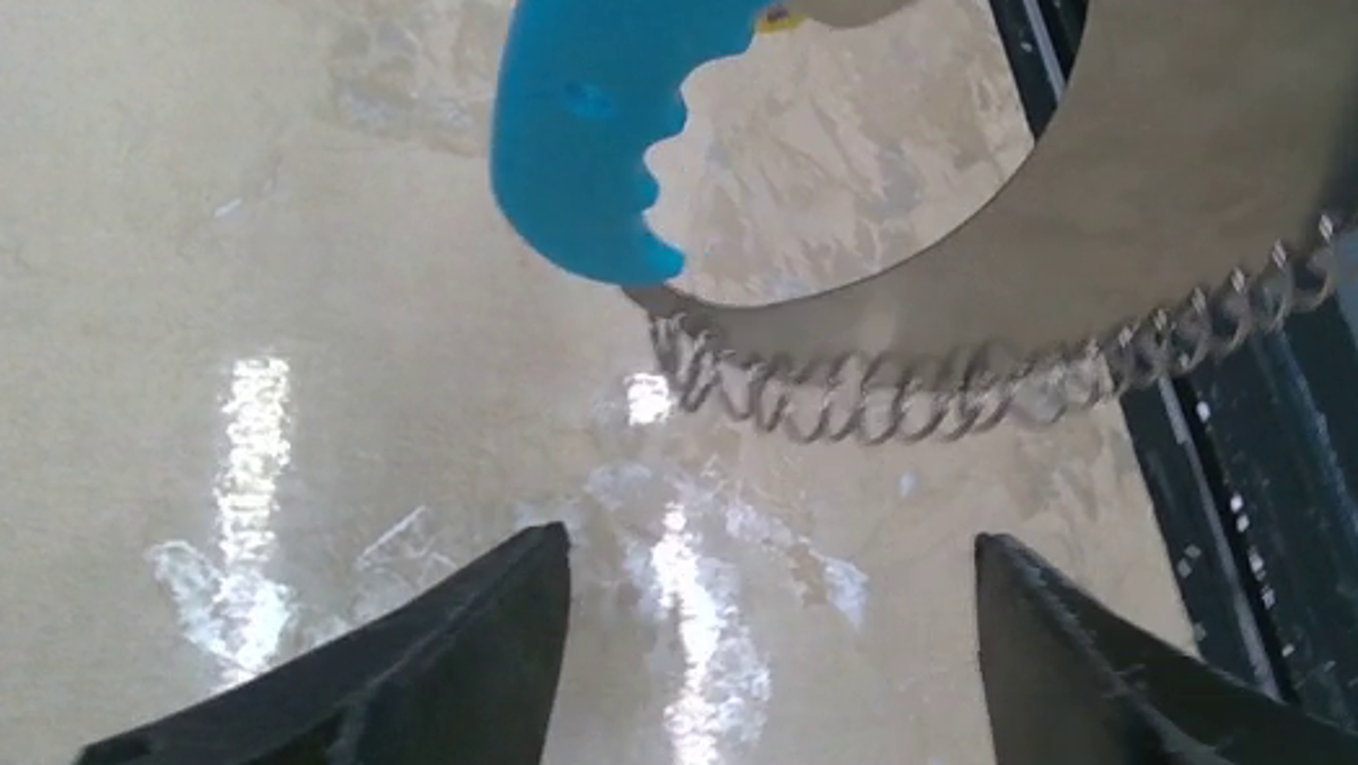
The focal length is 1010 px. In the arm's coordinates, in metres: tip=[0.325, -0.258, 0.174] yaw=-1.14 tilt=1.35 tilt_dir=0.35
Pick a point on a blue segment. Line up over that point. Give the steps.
Blue segment: at (667, 19)
Where the gripper would land: (587, 733)
Offset right in the image ≈ -0.031 m, after correcting for the viewing angle (in raw pixels, the point is right of the landing spot)
Offset up in the image ≈ 0.046 m
Image right, in the arm's axes = (cos(yaw), sin(yaw)) = (cos(-1.14), sin(-1.14)) = (0.418, -0.909)
Image up, in the arm's axes = (-sin(yaw), cos(yaw)) = (0.909, 0.418)
Move = offset right · image right + offset up · image up = -0.031 · (0.418, -0.909) + 0.046 · (0.909, 0.418) = (0.029, 0.047) m
Goal = tip + move = (0.325, -0.258) + (0.029, 0.047) = (0.354, -0.211) m
Length of the move = √(0.029² + 0.047²) = 0.055 m
Lined up to begin with (within 0.02 m)? 0.055 ≥ 0.02, so no
